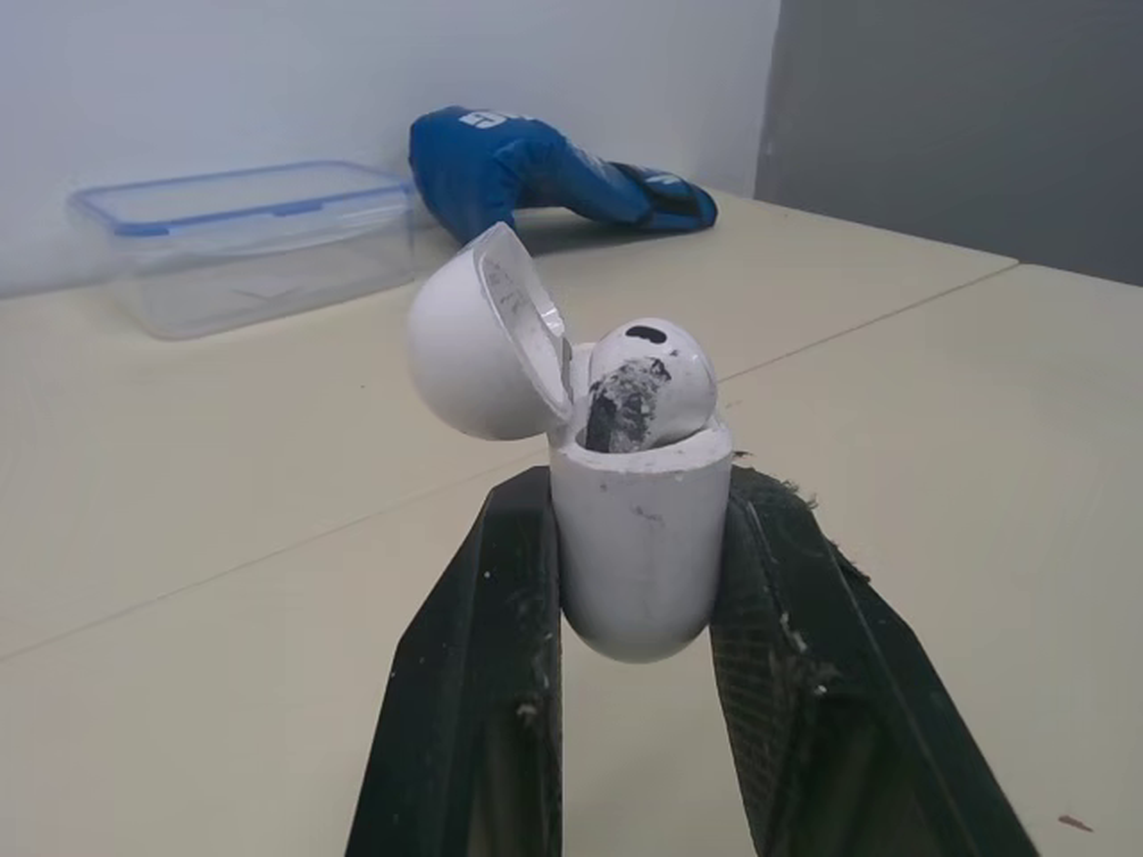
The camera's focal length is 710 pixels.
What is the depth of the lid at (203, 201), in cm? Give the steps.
Real size ≈ 20.2 cm
Opposite edges: (94, 215), (399, 178)
Size in pixels = √((399 - 94)² + (215 - 178)²) = 307 px
Depth = focal length × real size / size in pixels = 710 × 20.2 / 307 = 46.7 cm
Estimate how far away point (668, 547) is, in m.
0.07
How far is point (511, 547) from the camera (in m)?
0.07
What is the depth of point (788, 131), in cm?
87.5
